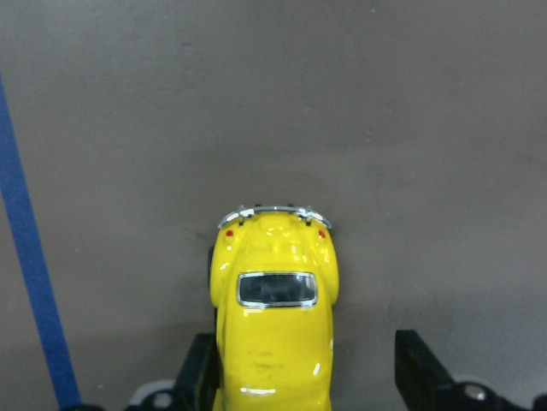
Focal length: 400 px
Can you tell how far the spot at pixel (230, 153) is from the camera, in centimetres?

15.0

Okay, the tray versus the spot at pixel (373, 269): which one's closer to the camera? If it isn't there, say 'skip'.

skip

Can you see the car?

Yes

